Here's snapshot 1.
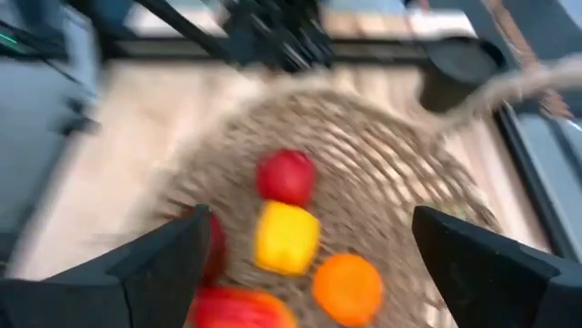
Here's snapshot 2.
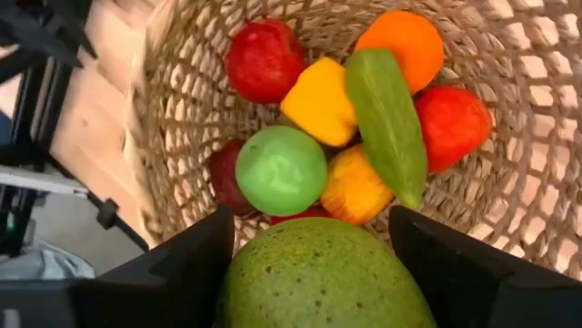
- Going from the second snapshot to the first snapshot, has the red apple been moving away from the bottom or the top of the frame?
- The top.
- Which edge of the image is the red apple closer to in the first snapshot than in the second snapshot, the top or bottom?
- Bottom.
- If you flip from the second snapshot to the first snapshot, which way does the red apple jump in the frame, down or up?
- Down.
